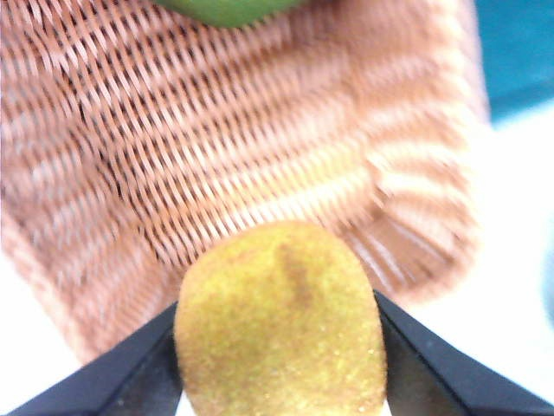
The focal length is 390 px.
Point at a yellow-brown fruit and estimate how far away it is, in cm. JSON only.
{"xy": [279, 321], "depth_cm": 8.3}
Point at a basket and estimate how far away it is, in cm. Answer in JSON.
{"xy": [217, 165], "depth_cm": 20.5}
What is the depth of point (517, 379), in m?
0.267
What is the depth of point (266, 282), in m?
0.085
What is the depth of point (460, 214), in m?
0.161
